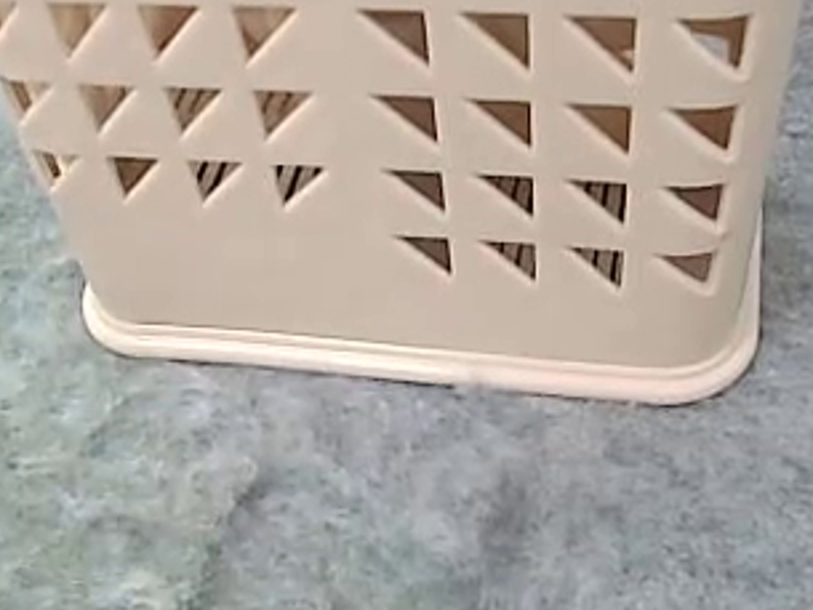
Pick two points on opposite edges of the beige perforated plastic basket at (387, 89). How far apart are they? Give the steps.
Physical span ≈ 13.0 cm
Edges: (9, 102), (779, 102)
Span in pixels = 779 − 9 = 770 px
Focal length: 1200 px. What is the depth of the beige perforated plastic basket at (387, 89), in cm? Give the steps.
Depth = focal length × physical span ÷ span in pixels = 1200 × 13.0 ÷ 770 = 20.3 cm
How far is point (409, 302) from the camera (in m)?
0.229
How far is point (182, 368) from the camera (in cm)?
25.0
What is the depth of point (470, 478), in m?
0.226
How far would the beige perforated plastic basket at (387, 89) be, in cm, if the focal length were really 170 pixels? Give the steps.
Depth = focal length × physical span ÷ span in pixels = 170 × 13.0 ÷ 770 = 2.9 cm
